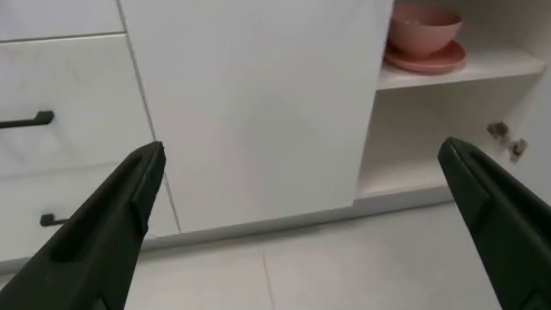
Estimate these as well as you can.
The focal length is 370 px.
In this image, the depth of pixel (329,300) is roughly 75.9 cm.
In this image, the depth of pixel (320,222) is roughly 91.7 cm.
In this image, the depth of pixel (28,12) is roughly 47.4 cm.
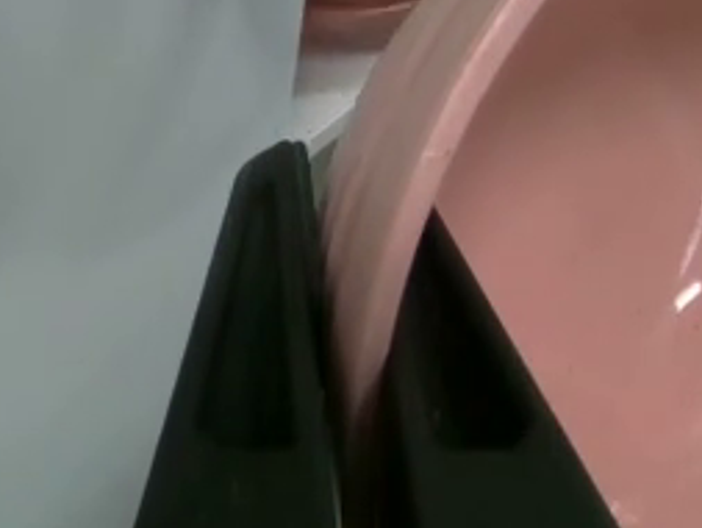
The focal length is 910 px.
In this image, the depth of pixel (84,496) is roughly 44.0 cm.
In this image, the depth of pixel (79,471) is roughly 41.5 cm.
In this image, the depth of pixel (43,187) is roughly 26.4 cm.
